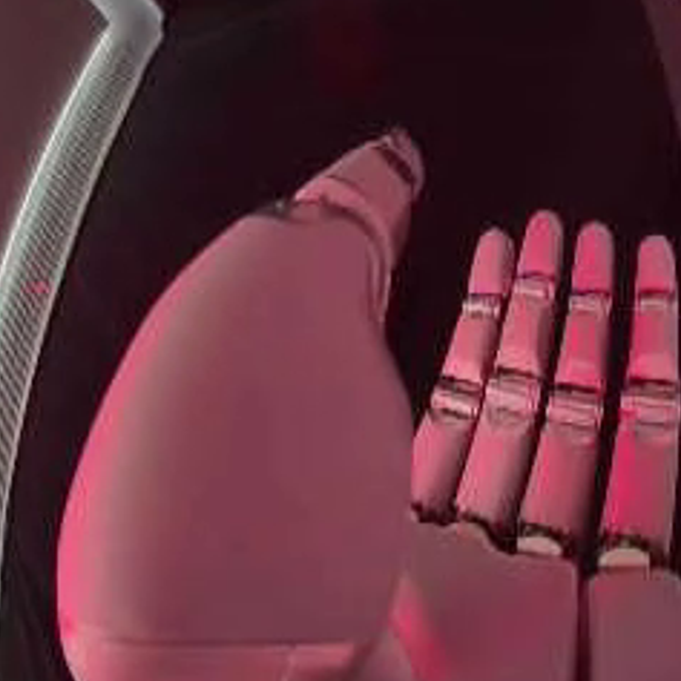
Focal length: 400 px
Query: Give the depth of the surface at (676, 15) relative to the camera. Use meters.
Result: 0.193
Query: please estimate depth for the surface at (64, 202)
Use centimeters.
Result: 125.7
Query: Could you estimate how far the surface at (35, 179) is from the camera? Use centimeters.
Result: 114.0
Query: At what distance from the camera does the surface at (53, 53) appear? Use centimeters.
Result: 102.5
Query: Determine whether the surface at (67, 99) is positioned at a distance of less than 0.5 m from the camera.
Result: No.
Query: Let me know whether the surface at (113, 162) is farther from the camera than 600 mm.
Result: Yes.
